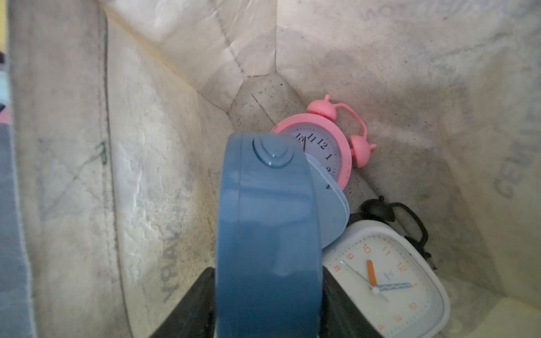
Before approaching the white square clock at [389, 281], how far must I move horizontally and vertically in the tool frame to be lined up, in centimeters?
10.7 cm right / 6.7 cm down
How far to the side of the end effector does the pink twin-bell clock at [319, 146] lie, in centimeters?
6.1 cm right
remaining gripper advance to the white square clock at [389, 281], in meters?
0.044 m
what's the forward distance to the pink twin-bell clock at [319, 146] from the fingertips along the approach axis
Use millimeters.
144 mm
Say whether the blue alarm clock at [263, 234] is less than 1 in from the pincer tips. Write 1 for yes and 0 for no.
0
